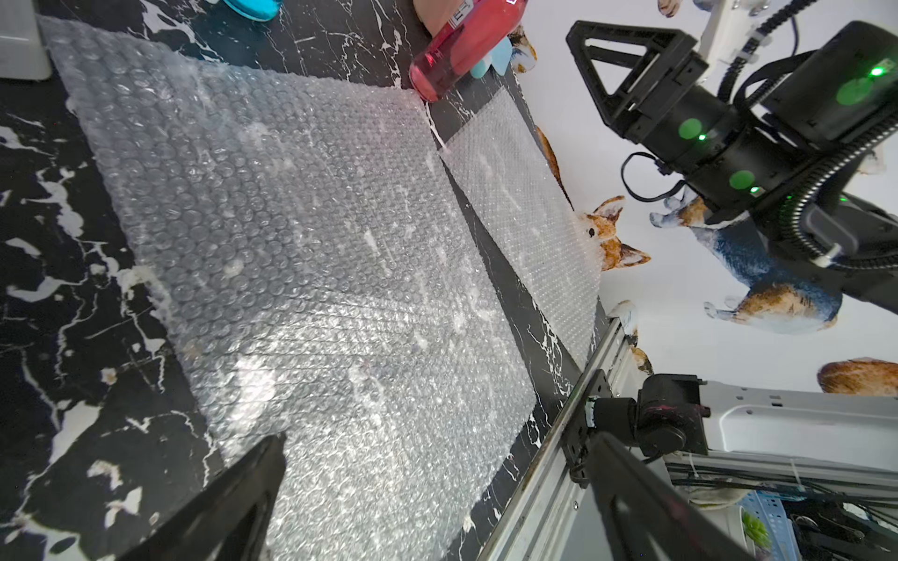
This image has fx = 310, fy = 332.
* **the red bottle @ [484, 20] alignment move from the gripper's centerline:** 4.8 cm to the right; 16.0 cm up.
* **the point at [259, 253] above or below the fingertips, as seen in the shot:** Above.
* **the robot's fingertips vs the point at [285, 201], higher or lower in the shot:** Lower.
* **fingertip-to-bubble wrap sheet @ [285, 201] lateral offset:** 11.7 cm to the left.
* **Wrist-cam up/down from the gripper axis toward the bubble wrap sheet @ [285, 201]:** Up.
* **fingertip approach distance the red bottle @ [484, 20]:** 33.6 cm.
